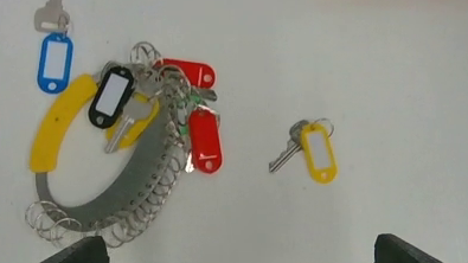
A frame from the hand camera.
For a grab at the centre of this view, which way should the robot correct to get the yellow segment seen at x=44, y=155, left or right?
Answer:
left
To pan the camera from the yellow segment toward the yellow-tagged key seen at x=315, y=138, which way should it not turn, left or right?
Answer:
left
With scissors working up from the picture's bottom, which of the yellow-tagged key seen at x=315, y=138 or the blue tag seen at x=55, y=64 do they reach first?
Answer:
the yellow-tagged key
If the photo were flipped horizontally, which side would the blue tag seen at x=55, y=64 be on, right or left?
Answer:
right
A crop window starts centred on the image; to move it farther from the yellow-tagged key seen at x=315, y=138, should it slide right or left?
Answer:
left
